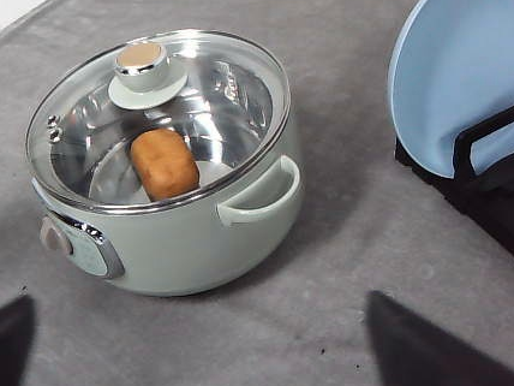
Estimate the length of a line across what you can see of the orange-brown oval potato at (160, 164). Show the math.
Real size: about 5.3 cm
Edge pixels: (138, 175), (189, 151)
Size in pixels = sqrt((189 - 138)^2 + (175 - 151)^2) = 56 px
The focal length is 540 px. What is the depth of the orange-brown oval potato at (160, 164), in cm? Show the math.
Depth = focal length * real size / size in pixels = 540 * 5.3 / 56 = 51.1 cm
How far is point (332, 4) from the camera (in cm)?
79.7
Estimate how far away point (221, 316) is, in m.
0.480
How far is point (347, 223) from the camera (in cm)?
52.4
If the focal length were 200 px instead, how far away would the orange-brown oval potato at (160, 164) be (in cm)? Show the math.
Depth = focal length * real size / size in pixels = 200 * 5.3 / 56 = 18.9 cm
